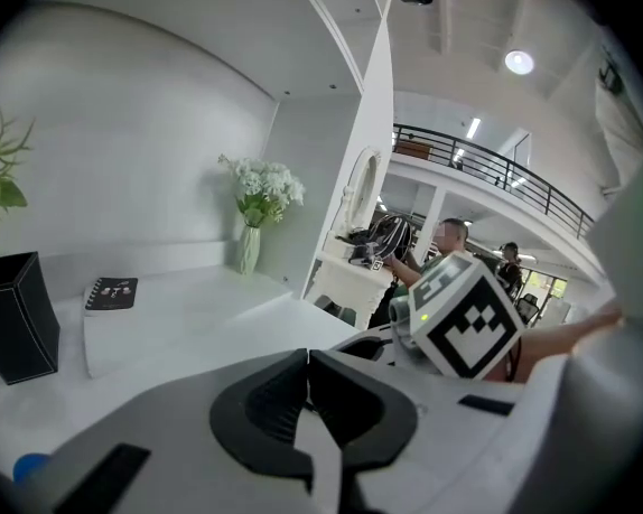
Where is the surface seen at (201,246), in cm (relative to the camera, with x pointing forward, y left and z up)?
(35.3, 29.0, 2.8)

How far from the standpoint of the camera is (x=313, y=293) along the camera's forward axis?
40.79 inches

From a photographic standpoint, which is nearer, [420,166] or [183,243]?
[183,243]

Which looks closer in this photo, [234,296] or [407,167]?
[234,296]

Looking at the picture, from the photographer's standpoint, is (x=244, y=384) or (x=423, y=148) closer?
(x=244, y=384)

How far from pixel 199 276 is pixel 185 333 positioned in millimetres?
180

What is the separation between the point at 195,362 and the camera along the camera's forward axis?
0.16 m

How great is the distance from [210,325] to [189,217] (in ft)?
0.85

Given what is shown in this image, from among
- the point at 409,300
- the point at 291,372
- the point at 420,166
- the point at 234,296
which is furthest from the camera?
the point at 420,166

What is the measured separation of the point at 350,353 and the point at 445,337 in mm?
120

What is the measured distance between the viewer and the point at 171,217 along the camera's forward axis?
284 millimetres

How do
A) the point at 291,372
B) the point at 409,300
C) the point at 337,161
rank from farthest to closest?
the point at 337,161 → the point at 409,300 → the point at 291,372

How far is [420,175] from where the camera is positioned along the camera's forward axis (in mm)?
3274

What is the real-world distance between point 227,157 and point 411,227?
4.076ft

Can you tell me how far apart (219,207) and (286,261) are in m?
0.22

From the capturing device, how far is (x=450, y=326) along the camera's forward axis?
8.1cm

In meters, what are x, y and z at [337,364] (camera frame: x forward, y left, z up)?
(0.080, -0.009, -0.057)

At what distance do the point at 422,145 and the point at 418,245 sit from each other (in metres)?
2.35

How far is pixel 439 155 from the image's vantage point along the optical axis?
3.19 meters

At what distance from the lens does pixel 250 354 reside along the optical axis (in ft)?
0.69

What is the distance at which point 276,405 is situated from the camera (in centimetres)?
6.5

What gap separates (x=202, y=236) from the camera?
0.36 metres

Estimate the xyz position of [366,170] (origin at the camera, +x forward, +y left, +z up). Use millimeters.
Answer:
(1371, -397, 747)
